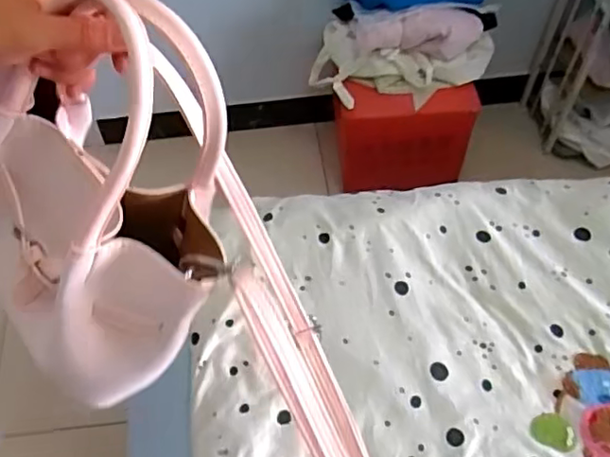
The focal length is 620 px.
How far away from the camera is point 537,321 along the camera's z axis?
82.2cm

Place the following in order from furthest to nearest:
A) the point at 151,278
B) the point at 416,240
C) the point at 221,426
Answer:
1. the point at 416,240
2. the point at 221,426
3. the point at 151,278

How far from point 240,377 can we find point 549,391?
0.379 m

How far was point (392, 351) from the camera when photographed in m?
0.791

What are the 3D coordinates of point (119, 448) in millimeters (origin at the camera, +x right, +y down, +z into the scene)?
(-375, 443, 1229)

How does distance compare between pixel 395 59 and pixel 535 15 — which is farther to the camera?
pixel 535 15

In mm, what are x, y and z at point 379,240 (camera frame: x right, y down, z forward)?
(102, 17, 854)

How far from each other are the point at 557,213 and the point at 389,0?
0.590 meters

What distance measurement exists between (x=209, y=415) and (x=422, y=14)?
894mm

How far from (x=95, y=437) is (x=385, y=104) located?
0.930 meters

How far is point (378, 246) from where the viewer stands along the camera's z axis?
85.0cm

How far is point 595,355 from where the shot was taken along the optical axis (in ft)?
2.623

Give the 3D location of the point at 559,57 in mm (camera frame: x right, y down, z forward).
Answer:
(621, -420, 1550)

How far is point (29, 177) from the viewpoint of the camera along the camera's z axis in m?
0.390

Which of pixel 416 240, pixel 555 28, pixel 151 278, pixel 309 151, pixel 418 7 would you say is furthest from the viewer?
pixel 309 151

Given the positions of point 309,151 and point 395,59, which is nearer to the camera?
point 395,59

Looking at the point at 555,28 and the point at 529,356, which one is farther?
the point at 555,28

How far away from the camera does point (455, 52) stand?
1283 mm

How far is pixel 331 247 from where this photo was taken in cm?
85.0

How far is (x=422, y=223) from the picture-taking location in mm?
868

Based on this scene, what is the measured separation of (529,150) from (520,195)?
0.878 metres

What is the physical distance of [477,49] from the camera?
4.390ft

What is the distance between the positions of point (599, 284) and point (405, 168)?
67.0 centimetres
